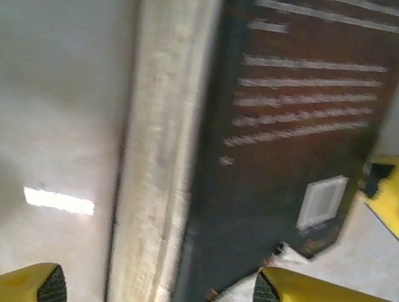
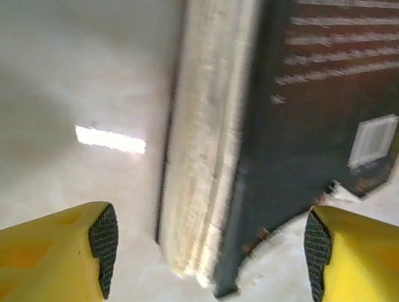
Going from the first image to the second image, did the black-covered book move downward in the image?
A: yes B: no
B
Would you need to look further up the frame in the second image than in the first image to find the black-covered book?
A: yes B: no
A
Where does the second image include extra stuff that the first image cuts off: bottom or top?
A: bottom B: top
A
